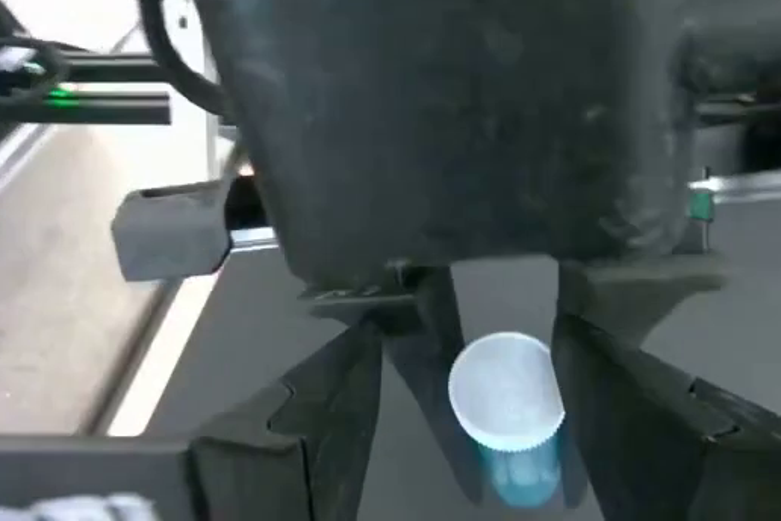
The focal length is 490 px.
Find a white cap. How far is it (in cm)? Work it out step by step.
Pixel: (503, 386)
Opposite edges: (489, 335), (519, 451)
Size in pixels = sqrt((519 - 489)**2 + (451 - 335)**2) = 120 px
Physical size ~ 2.4 cm
Depth = focal length * physical size / size in pixels = 490 * 2.4 / 120 = 9.8 cm
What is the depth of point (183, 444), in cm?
3.5
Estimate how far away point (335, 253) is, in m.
0.06
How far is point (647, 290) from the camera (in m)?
0.10
